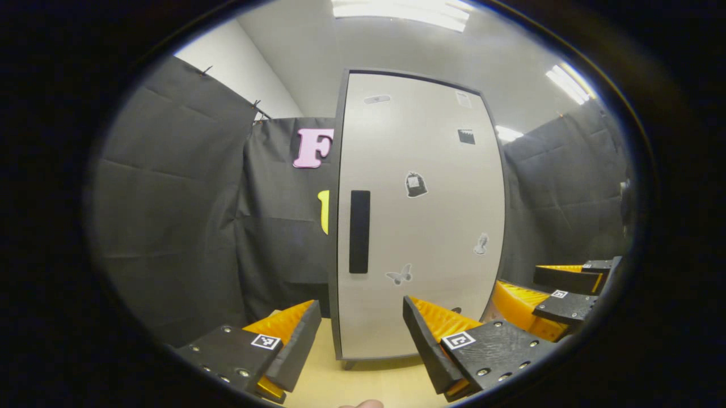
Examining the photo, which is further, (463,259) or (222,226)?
(222,226)

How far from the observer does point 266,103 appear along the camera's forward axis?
1627 millimetres

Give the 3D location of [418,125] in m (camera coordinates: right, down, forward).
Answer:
(0.120, -0.191, 0.331)

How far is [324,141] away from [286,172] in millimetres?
353

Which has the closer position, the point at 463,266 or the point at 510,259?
the point at 463,266

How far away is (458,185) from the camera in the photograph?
0.327 m

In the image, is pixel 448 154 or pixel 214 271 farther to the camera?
pixel 214 271

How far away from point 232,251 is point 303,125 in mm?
1066

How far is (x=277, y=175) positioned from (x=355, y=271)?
0.956m

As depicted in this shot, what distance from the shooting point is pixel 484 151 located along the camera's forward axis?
1.108ft

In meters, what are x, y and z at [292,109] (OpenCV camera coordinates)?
(-1.107, -1.757, 2.370)

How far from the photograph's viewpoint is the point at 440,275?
313mm

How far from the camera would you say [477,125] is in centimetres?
34.2

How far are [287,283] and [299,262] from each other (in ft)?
0.583

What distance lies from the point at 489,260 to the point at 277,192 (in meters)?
1.076

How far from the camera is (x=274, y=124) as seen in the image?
1100mm

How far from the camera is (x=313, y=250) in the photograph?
3.163 feet

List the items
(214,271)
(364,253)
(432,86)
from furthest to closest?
(214,271) > (432,86) > (364,253)

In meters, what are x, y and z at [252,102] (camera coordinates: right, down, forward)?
(-0.828, -0.894, 0.968)

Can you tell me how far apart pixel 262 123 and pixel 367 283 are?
1.392 metres

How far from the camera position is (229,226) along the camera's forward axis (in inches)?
33.02

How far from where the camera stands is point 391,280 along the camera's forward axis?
30.6cm

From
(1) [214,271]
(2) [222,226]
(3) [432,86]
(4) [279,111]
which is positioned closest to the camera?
(3) [432,86]
